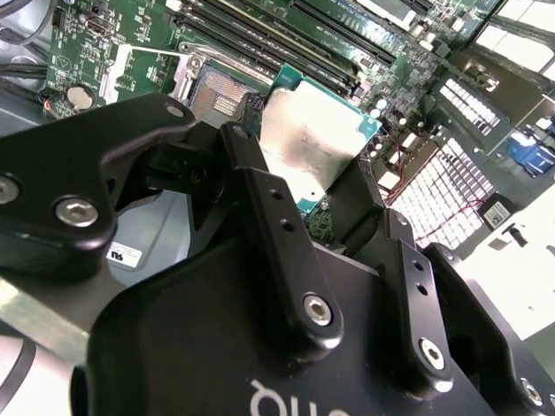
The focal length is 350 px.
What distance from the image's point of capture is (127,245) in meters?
0.264

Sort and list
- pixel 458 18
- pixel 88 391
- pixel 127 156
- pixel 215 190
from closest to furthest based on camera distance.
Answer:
pixel 88 391 < pixel 127 156 < pixel 215 190 < pixel 458 18

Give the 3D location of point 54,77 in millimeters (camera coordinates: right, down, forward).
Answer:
(-187, -109, 290)

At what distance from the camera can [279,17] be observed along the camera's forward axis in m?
0.257

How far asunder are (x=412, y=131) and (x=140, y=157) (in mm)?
259

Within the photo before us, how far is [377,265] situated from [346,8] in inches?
8.60

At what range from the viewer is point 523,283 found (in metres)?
0.446

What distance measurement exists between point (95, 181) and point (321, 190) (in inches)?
4.28

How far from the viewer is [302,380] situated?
0.063 meters

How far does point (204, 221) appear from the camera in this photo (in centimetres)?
11.0

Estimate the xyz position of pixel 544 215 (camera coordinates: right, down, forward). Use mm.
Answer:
(133, 4, 172)

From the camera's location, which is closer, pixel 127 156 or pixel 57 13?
pixel 127 156

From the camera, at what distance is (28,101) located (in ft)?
1.042

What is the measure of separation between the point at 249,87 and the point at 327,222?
16.3 cm

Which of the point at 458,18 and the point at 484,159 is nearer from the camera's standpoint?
the point at 484,159

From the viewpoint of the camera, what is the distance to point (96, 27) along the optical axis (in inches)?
10.07

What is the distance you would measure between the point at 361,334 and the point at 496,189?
0.577 feet

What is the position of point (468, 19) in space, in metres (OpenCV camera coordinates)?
(0.141, -0.139, 0.255)

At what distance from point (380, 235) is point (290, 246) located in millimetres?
53

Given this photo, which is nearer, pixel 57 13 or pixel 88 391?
pixel 88 391

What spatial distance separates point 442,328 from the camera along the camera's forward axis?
0.275 ft

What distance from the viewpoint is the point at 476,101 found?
22.7 cm

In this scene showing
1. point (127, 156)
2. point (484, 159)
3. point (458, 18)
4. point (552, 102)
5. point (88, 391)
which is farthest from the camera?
point (458, 18)
